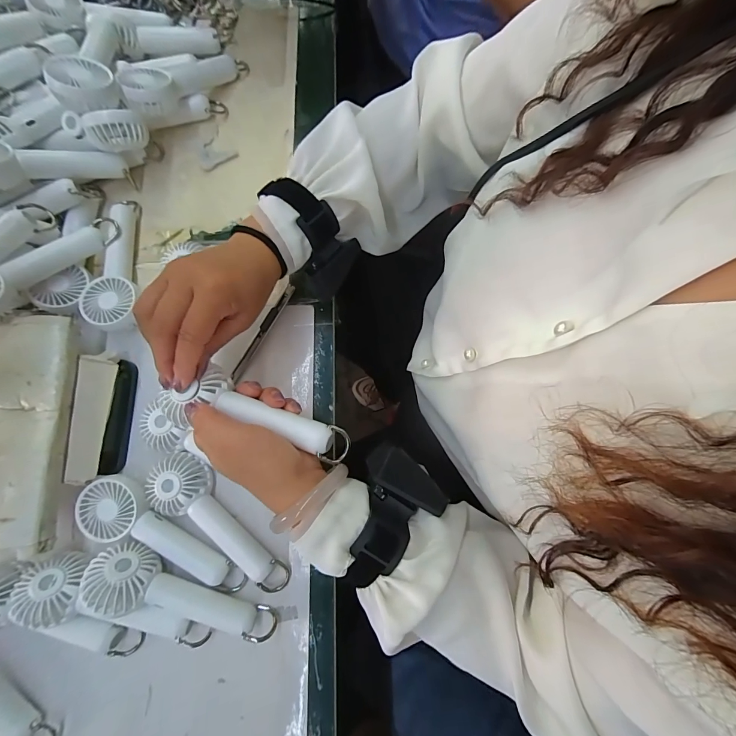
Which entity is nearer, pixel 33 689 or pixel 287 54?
pixel 33 689

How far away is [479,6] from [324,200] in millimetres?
391

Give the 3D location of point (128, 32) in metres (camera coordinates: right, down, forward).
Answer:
(-0.288, -0.401, 0.427)

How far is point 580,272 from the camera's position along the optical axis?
0.197 metres

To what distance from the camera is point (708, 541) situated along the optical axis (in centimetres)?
11.7

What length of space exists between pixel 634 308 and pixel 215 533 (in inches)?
13.99

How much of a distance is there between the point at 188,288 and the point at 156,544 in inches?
9.25

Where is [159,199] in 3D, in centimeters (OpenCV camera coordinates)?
(-25.1, -20.1, 42.2)

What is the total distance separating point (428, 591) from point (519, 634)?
64 mm

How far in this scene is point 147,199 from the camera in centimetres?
42.1

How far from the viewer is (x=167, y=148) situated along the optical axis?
434 millimetres

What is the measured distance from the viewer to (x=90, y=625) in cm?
29.3

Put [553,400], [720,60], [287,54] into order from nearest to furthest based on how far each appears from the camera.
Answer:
[720,60] < [553,400] < [287,54]

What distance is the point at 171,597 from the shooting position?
0.293m

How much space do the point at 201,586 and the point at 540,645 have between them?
277mm

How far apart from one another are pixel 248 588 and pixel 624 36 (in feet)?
1.496

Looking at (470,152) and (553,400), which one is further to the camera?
(470,152)

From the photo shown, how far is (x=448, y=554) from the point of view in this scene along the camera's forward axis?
249mm

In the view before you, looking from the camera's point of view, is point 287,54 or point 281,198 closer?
point 281,198

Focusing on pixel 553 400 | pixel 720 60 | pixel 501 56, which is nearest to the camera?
pixel 720 60

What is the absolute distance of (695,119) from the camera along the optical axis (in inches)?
5.87

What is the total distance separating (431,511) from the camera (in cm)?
27.5

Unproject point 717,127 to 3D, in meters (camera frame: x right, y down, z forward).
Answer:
(0.138, -0.094, 0.144)
